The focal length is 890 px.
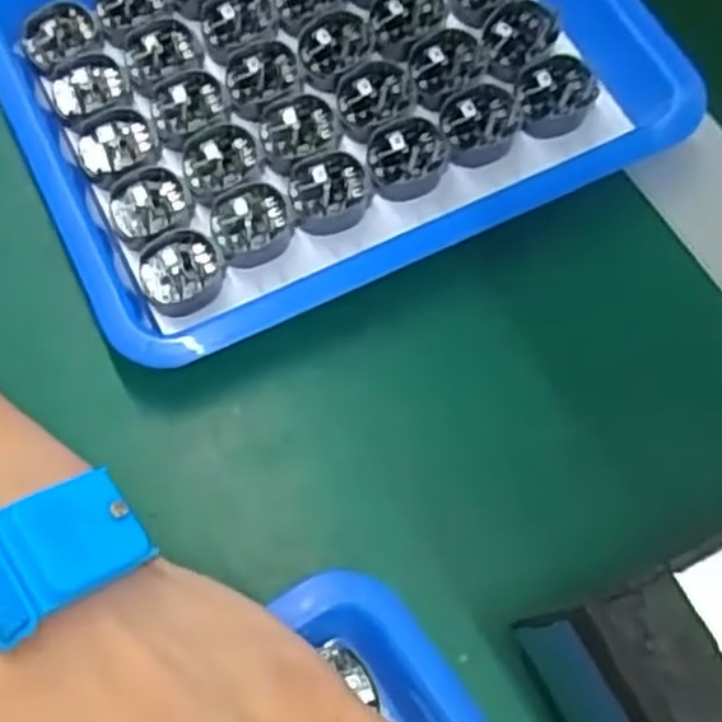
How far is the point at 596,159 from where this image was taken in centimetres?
30.3

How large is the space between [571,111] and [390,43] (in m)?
0.068

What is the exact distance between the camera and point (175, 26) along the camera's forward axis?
0.323 m

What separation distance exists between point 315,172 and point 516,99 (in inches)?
3.03

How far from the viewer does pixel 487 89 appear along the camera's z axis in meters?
0.325

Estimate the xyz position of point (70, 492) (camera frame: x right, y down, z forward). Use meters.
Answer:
(-0.069, 0.031, 0.202)

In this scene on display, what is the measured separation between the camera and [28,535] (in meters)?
0.190

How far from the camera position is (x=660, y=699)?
196 mm

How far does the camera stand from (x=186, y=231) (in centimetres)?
29.3

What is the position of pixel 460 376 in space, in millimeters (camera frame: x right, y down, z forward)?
(30, 4, 292)

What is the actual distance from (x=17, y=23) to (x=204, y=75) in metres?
0.075

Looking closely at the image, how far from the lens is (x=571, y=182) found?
11.77 inches

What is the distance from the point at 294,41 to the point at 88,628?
0.739ft

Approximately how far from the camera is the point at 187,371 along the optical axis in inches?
11.54

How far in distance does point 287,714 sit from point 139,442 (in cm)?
11.1

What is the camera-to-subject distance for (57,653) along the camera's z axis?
19.3 cm

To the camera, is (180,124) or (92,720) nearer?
(92,720)

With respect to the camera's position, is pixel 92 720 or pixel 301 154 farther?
pixel 301 154

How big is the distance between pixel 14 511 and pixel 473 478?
0.144 meters

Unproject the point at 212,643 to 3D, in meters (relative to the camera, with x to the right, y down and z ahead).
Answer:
(-0.036, 0.067, 0.208)

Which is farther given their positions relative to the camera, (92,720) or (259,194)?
(259,194)
